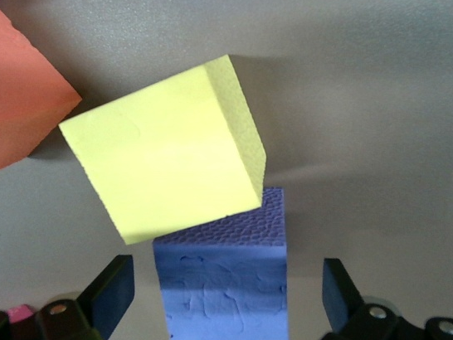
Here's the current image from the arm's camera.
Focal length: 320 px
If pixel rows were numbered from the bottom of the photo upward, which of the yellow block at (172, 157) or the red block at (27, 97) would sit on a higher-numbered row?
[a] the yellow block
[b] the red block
[b]

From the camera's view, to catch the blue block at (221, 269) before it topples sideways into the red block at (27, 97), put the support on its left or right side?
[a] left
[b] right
[a]

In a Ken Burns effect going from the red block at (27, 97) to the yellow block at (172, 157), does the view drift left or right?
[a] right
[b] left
[a]

